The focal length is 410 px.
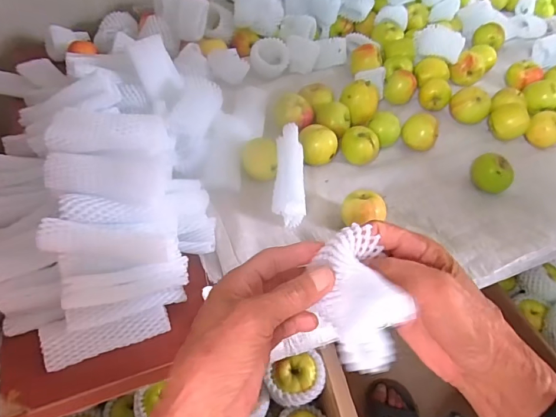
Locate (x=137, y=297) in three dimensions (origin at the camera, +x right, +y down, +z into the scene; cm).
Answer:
(-15.2, 9.7, 44.6)

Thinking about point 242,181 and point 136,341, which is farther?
point 242,181

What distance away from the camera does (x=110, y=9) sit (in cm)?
87.4

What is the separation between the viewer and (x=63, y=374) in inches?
16.74

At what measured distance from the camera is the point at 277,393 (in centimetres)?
56.9

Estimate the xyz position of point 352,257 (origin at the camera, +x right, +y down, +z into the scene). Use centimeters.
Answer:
(5.4, 3.6, 29.5)

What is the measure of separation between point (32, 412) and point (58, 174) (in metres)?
0.24

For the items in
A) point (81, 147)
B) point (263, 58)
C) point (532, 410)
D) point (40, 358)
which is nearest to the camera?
point (532, 410)

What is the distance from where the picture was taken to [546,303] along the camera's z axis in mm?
695

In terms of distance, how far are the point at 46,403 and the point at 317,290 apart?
31.8 cm

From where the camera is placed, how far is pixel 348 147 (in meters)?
0.66

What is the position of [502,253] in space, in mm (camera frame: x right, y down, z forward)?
(302, 61, 543)

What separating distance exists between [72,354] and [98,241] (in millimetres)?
119

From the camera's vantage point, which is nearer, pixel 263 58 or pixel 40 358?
pixel 40 358

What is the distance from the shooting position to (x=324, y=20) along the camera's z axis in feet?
2.98

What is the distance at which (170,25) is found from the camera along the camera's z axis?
794mm

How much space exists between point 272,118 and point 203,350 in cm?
49.0

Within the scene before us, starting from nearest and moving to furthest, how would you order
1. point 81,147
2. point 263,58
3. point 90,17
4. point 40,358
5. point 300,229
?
point 40,358, point 81,147, point 300,229, point 263,58, point 90,17

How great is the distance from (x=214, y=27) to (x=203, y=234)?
52.7 cm

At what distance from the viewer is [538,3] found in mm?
1062

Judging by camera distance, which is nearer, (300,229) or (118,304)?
(118,304)

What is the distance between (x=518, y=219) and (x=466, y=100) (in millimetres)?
255

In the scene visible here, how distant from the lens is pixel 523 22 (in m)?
0.98
